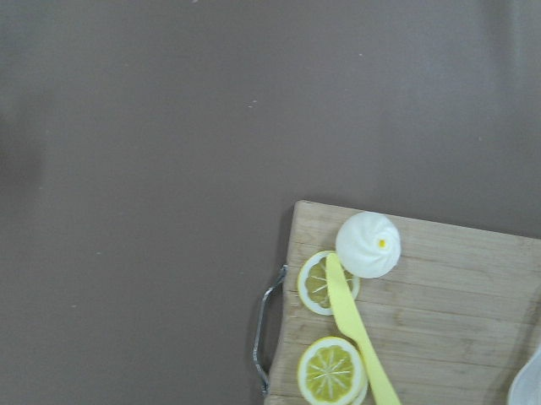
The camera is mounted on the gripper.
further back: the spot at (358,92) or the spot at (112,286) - the spot at (358,92)
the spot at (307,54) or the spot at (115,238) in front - the spot at (115,238)
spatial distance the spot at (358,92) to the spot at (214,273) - 9.4 inches
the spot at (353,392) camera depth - 13.3 inches
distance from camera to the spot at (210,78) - 15.3 inches
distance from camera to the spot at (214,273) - 14.3 inches
